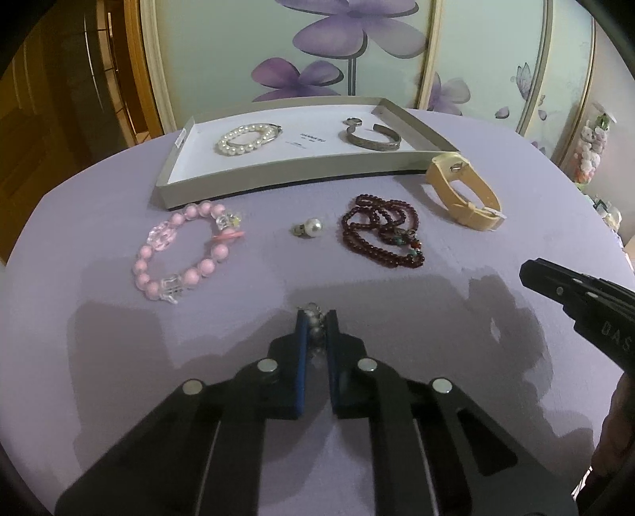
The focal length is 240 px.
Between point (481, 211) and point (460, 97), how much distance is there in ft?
3.063

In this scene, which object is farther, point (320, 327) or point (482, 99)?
point (482, 99)

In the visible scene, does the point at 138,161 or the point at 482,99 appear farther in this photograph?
the point at 482,99

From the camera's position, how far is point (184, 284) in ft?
0.443

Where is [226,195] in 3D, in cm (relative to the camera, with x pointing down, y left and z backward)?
(-5.4, 7.7, -19.2)

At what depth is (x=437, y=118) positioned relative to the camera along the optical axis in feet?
1.164

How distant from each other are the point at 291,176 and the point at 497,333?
0.194 meters

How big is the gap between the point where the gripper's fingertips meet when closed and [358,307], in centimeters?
2.5

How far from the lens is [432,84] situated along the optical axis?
64.3cm

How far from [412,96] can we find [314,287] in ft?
2.748

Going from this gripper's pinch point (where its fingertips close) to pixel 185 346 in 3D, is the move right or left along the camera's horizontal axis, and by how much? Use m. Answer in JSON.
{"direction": "left", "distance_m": 0.073}

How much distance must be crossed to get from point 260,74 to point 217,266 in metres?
0.627

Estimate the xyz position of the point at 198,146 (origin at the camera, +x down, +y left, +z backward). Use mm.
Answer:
(-139, 146, -253)

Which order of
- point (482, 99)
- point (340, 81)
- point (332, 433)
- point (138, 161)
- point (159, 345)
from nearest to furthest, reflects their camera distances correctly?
point (332, 433)
point (159, 345)
point (138, 161)
point (340, 81)
point (482, 99)

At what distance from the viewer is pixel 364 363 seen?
3.08 inches

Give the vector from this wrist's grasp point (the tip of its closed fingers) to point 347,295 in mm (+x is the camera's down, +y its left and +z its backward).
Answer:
(-14, -18, -9)

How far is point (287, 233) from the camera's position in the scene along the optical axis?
0.551 ft

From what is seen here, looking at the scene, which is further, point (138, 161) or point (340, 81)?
point (340, 81)

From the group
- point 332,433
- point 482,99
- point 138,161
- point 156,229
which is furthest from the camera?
point 482,99

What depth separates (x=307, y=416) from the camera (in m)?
0.099

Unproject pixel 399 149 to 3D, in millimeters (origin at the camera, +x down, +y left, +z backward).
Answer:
(-128, -96, -253)

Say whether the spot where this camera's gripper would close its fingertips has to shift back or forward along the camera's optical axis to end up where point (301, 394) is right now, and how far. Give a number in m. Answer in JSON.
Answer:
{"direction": "back", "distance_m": 0.062}

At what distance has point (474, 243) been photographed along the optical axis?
16.7 centimetres

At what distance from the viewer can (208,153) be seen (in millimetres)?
240

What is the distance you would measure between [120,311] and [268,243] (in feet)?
0.388

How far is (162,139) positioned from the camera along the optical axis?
0.947ft

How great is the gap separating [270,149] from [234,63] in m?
0.484
